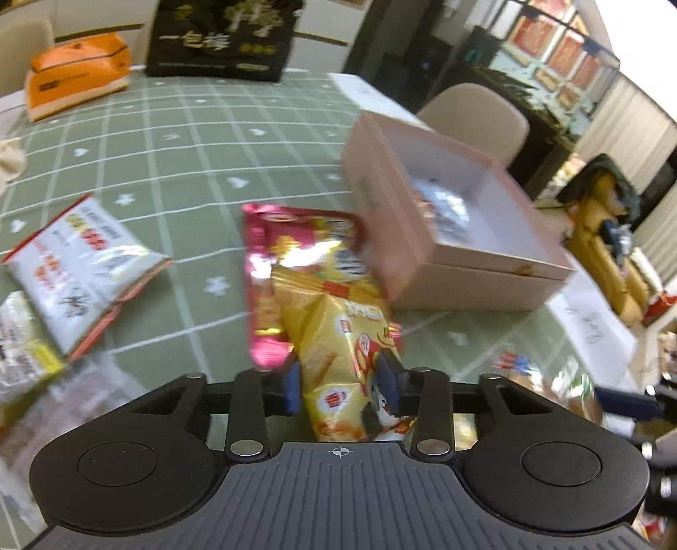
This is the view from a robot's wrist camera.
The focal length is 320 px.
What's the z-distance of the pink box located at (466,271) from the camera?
8.0 inches.
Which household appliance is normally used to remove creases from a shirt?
An iron
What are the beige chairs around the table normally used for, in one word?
Sitting
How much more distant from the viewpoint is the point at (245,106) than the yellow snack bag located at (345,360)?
9.0 inches.
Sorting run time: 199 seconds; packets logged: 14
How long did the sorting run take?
199 seconds
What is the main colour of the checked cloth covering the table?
Green
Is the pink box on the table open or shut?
Open
